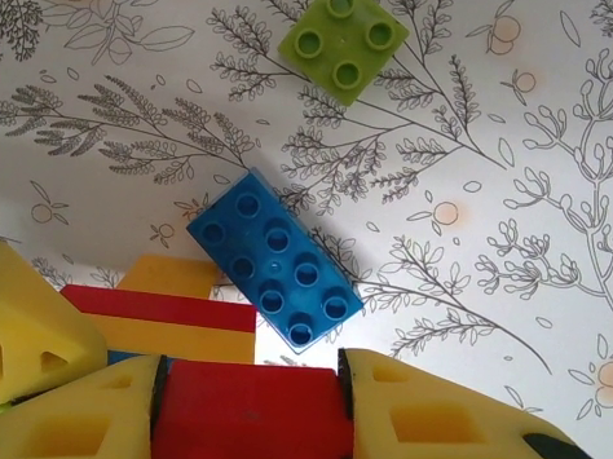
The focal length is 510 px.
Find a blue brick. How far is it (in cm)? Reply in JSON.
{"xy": [248, 234], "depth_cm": 17.9}
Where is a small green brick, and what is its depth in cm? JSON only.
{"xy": [344, 39], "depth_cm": 16.5}
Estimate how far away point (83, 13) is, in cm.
19.1
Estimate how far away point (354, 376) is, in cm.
8.0
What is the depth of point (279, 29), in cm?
18.6
